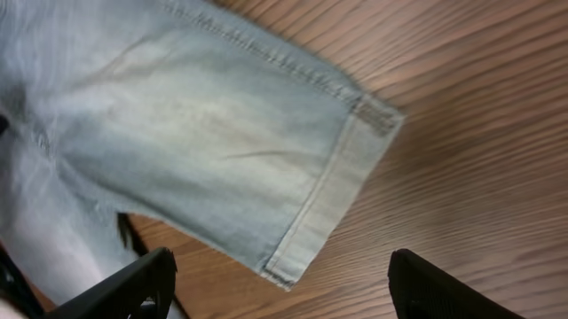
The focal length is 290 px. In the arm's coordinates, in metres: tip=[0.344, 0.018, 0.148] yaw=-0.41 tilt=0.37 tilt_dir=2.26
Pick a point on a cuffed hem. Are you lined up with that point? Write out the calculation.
Cuffed hem: at (374, 122)
Spot straight below the gripper: (345, 154)
Gap right in the picture ≈ 0.021 m
Gap up in the picture ≈ 0.028 m
Picture right, in the arm's axes = (cos(yaw), sin(yaw)) = (cos(-0.41), sin(-0.41)) = (0.917, -0.399)
Picture up, in the arm's axes = (-sin(yaw), cos(yaw)) = (0.399, 0.917)
Move = gap right × picture right + gap up × picture up = 0.021 × (0.917, -0.399) + 0.028 × (0.399, 0.917) = (0.030, 0.017) m
Target = tip + move = (0.344, 0.018) + (0.030, 0.017) = (0.374, 0.035) m
Length of the move = √(0.030² + 0.017²) = 0.034 m
Lined up (within 0.02 m)? 0.034 ≥ 0.02, so no
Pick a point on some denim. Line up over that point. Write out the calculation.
Denim: at (188, 125)
Spot straight below the gripper: (345, 154)
Gap right in the picture ≈ -0.153 m
Gap up in the picture ≈ 0.016 m
Picture right, in the arm's axes = (cos(yaw), sin(yaw)) = (cos(-0.41), sin(-0.41)) = (0.917, -0.399)
Picture up, in the arm's axes = (-sin(yaw), cos(yaw)) = (0.399, 0.917)
Move = gap right × picture right + gap up × picture up = -0.153 × (0.917, -0.399) + 0.016 × (0.399, 0.917) = (-0.134, 0.076) m
Target = tip + move = (0.344, 0.018) + (-0.134, 0.076) = (0.210, 0.094) m
Length of the move = √((-0.134)² + 0.076²) = 0.154 m
Lined up before moving (within 0.02 m)? 0.154 ≥ 0.02, so no
